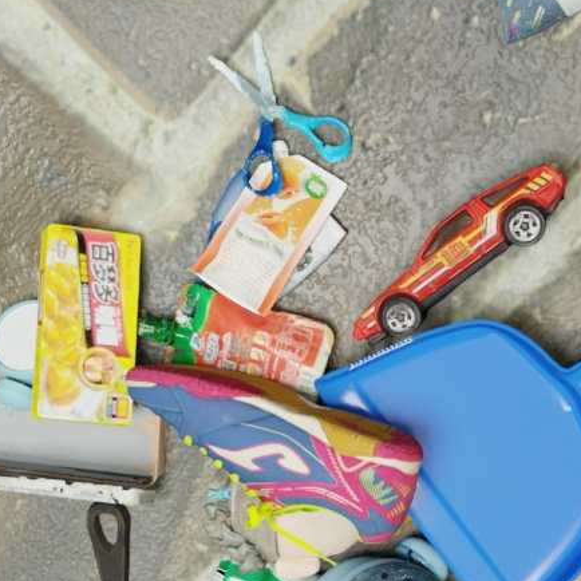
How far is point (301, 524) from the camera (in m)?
0.947
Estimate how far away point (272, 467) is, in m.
0.860
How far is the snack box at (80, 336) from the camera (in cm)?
96.1
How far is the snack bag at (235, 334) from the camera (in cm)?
97.3
